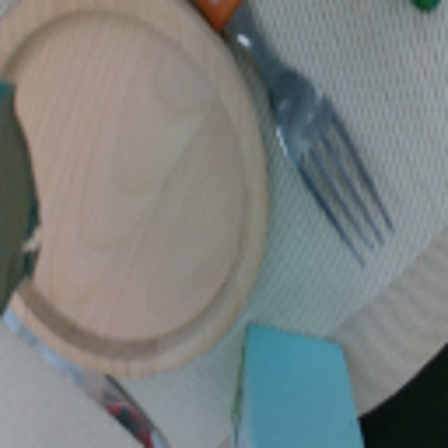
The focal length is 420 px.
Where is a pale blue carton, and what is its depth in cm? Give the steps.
Location: (295, 390)
Endpoints: (243, 386), (348, 386)
Apparent size = 348 - 243 = 105 px
Real size ≈ 4.6 cm
Distance = focal length · real size / apparent size = 420 · 4.6 / 105 = 18.4 cm
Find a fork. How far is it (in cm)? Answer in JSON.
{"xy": [316, 141], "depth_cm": 16.7}
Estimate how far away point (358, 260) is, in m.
0.187
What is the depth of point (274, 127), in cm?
17.0
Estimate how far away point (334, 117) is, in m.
0.165
